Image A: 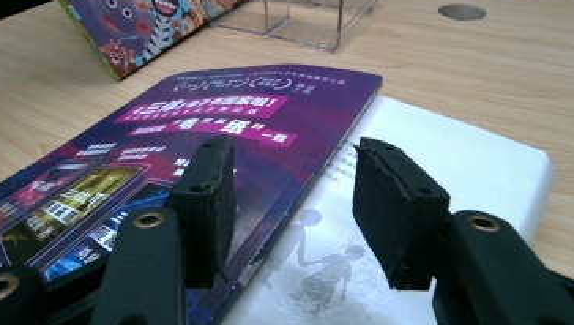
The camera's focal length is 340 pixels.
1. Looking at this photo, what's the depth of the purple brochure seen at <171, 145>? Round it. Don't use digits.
Eighteen centimetres
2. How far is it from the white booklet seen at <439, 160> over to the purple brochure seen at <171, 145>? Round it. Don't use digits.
Thirteen centimetres
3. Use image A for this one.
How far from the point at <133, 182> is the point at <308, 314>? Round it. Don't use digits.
Ten centimetres
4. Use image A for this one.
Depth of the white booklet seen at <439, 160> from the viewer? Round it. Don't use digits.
Seventeen centimetres
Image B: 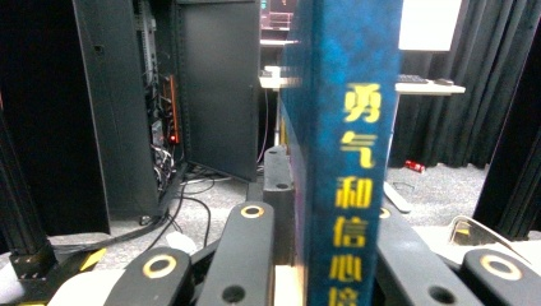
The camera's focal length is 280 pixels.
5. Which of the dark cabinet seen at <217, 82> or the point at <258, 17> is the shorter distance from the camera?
The point at <258, 17>
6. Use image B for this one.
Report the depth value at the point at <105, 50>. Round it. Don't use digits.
One hundred eleven centimetres
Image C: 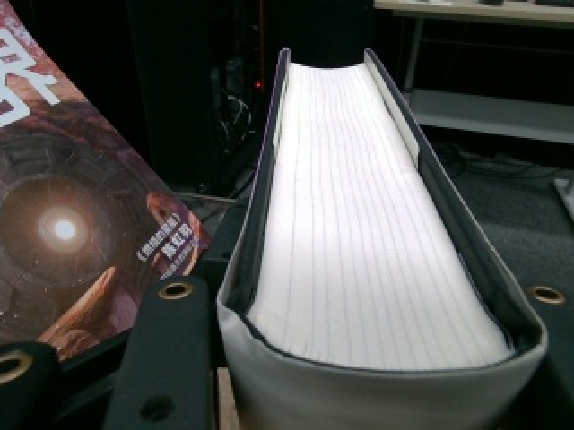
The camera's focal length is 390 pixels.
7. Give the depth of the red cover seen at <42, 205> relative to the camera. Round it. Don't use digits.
Eighteen centimetres
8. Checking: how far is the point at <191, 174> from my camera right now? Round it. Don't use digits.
One hundred fifty-six centimetres
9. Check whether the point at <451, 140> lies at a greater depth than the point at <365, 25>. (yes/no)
Yes
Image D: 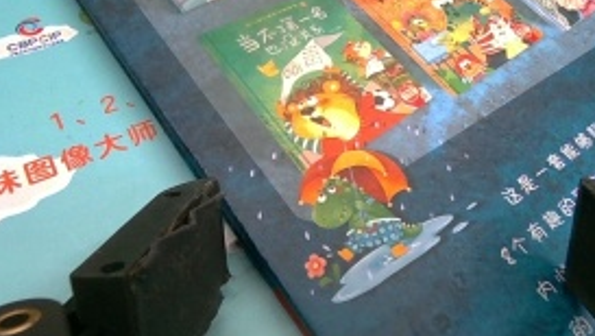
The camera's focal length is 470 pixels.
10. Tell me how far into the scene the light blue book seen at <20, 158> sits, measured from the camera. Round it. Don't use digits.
Twelve centimetres
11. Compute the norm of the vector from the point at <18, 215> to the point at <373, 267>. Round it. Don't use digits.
Eight centimetres
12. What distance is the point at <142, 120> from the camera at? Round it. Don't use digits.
Twelve centimetres
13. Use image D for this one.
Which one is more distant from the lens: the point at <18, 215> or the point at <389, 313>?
The point at <18, 215>
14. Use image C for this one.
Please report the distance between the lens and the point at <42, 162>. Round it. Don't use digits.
Eighteen centimetres
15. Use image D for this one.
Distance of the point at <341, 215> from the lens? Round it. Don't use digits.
Nine centimetres
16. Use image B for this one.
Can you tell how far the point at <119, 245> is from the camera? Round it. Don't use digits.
One hundred thirty-two centimetres
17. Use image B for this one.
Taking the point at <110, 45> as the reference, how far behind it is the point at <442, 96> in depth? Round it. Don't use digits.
Ninety-five centimetres
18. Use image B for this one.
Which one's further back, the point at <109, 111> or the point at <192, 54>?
The point at <192, 54>
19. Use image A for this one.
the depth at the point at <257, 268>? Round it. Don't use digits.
Thirteen centimetres
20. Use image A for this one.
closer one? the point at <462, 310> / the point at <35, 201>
The point at <462, 310>
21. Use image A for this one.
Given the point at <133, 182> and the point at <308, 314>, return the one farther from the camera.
The point at <133, 182>
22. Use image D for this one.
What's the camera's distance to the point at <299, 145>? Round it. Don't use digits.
Ten centimetres
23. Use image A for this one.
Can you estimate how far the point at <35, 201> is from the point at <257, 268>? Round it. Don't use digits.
Twelve centimetres
